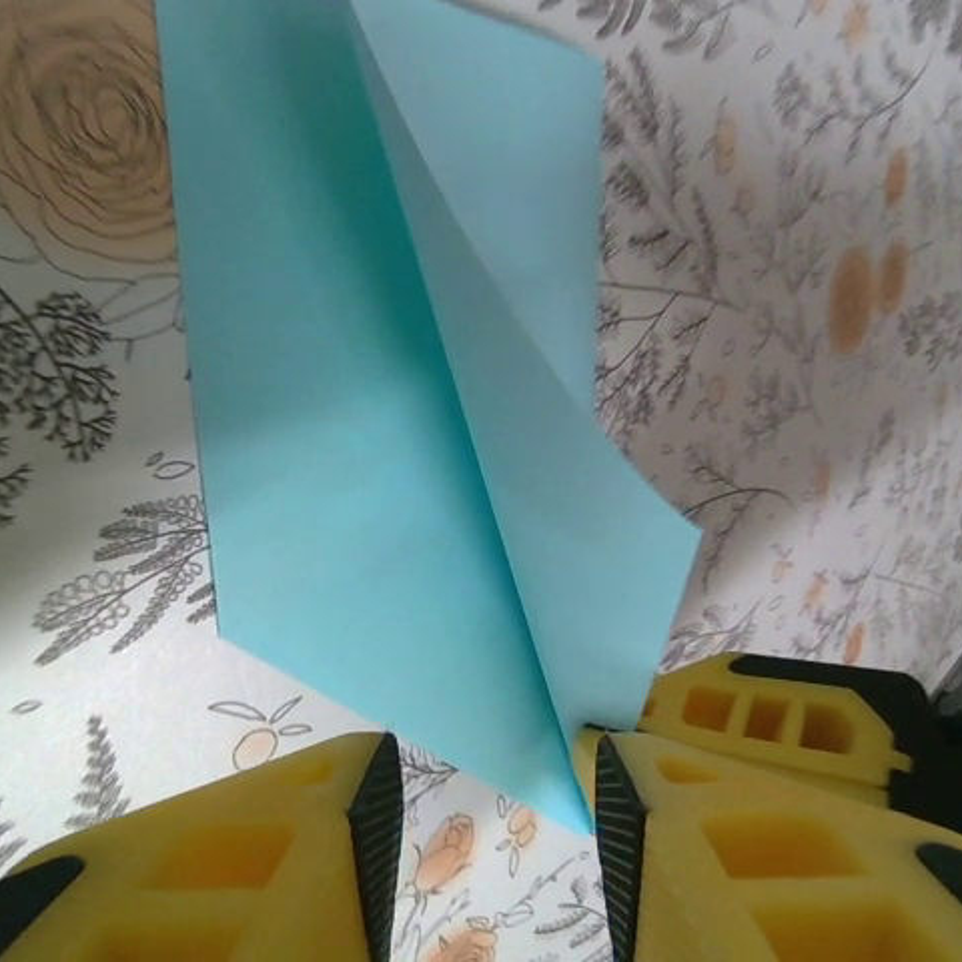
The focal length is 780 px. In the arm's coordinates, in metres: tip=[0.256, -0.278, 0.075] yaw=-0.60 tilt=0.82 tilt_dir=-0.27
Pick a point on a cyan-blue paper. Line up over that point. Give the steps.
Cyan-blue paper: at (439, 550)
Going straight down, the gripper lands at: (250, 632)
Error right in the picture ~ 0.043 m
Error up in the picture ~ 0.006 m
Picture right, in the arm's axes = (cos(yaw), sin(yaw)) = (cos(-0.60), sin(-0.60)) = (0.825, -0.565)
Picture up, in the arm's axes = (-sin(yaw), cos(yaw)) = (0.565, 0.825)
Move = error right * picture right + error up * picture up = 0.043 * (0.825, -0.565) + 0.006 * (0.565, 0.825) = (0.039, -0.019) m
New position = tip + move = (0.256, -0.278) + (0.039, -0.019) = (0.295, -0.297) m
Length of the move = sqrt(0.039**2 + (-0.019)**2) = 0.043 m
Lined up already (within 0.02 m)? 0.043 >= 0.02, so no
